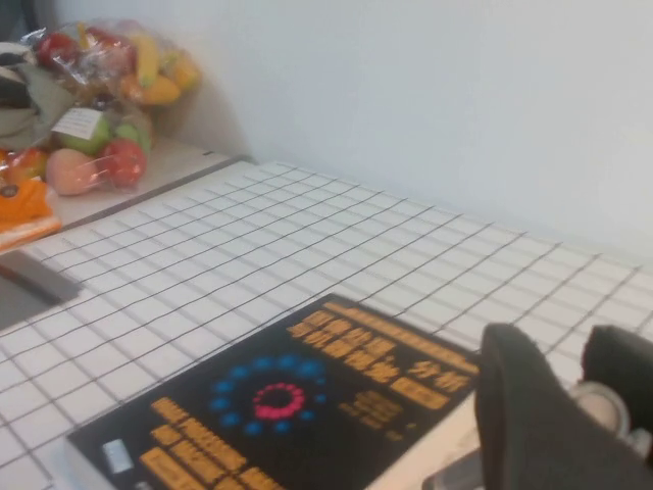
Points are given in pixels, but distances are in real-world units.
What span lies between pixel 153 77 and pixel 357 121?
0.436m

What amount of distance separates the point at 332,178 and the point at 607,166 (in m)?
0.460

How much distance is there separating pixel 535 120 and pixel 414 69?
0.191 m

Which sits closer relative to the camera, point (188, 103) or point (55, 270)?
point (55, 270)

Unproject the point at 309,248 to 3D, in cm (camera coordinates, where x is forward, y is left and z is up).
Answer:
(81.0, 1.1, 0.5)

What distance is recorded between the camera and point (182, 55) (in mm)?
1211

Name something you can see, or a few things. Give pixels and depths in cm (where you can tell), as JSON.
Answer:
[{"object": "desk", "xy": [256, 226], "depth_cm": 89.0}, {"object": "black book", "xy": [277, 399], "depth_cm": 45.0}, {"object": "pen", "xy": [602, 405]}]

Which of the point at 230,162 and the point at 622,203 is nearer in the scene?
the point at 622,203

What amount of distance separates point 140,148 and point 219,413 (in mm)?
778

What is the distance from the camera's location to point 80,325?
2.190 ft

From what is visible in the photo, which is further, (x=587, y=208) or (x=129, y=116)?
(x=129, y=116)

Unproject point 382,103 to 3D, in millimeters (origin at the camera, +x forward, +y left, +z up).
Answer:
(928, -96, 223)

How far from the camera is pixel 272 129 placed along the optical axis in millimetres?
1132

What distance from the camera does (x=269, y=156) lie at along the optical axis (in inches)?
45.91

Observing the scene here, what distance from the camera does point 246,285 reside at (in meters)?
0.729

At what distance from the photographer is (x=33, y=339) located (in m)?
0.646

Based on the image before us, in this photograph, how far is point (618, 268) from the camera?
725mm

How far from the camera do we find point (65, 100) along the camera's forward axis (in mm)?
1081
